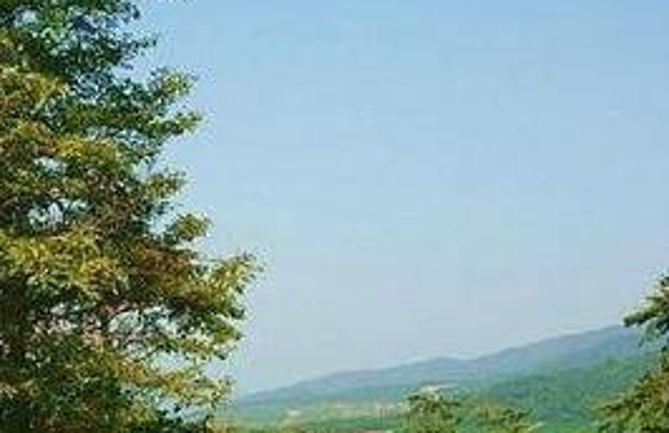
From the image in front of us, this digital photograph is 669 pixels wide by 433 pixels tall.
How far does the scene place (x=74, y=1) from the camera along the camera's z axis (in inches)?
682

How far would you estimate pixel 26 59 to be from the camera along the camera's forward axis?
15.0m

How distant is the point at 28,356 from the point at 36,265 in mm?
3552

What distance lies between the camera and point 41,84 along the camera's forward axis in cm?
1211

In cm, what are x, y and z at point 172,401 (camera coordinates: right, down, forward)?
(-287, 327, 2025)

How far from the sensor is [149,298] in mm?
18616

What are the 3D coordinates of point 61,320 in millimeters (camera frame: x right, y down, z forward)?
(-4199, 1608, 17592)

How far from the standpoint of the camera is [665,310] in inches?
1994

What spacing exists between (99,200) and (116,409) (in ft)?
11.9

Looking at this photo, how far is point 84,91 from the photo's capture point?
1858cm

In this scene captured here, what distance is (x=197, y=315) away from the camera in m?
19.2

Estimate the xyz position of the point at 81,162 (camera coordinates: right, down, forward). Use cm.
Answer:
(-307, -65, 1396)

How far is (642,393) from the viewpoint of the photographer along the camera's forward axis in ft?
161

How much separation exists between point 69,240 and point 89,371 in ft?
7.89

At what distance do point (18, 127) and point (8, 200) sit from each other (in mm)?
1959

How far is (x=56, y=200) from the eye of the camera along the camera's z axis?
50.5ft
